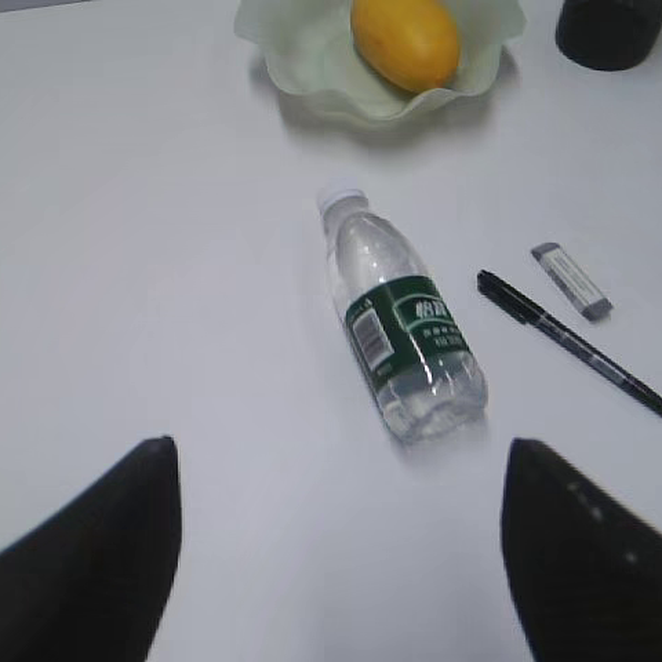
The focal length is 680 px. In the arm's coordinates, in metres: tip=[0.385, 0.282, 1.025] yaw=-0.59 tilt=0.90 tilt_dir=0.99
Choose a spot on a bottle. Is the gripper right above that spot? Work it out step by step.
Bottle: at (406, 333)
Where the gripper would land: (335, 632)
Error right in the image ~ 0.037 m
Error up in the image ~ 0.134 m
Image right, in the arm's axes = (cos(yaw), sin(yaw)) = (cos(-0.59), sin(-0.59)) = (0.831, -0.556)
Image up, in the arm's axes = (-sin(yaw), cos(yaw)) = (0.556, 0.831)
Move = error right * image right + error up * image up = 0.037 * (0.831, -0.556) + 0.134 * (0.556, 0.831) = (0.105, 0.091) m
Goal = tip + move = (0.385, 0.282) + (0.105, 0.091) = (0.490, 0.373) m
Length of the move = sqrt(0.105**2 + 0.091**2) = 0.139 m
Lined up (within 0.02 m)? 0.139 >= 0.02, so no
